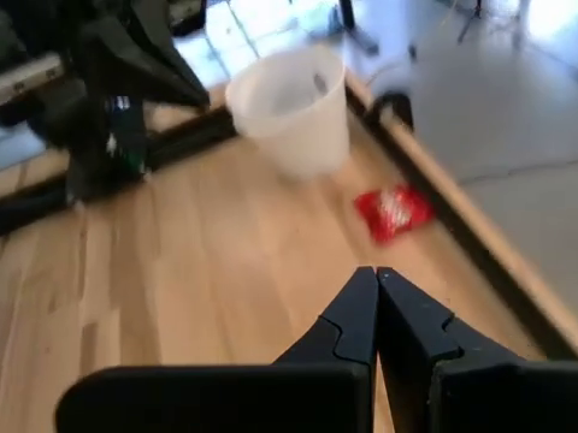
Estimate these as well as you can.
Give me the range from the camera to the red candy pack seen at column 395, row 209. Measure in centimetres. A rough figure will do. I'd say 43 cm.
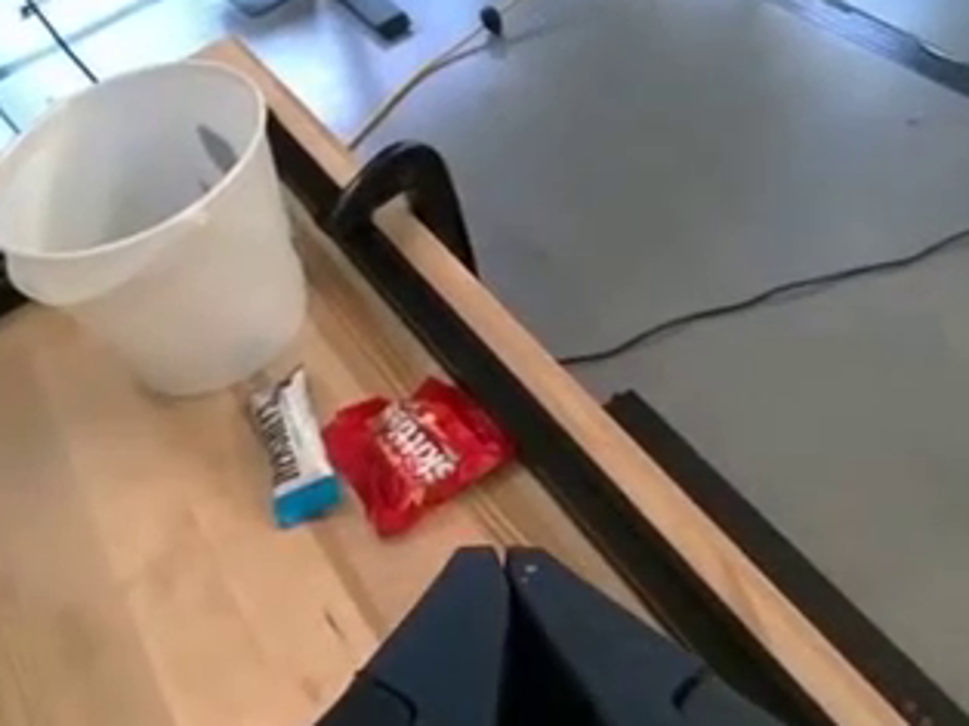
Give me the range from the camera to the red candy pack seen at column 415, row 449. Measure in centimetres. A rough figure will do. I'd say 45 cm.
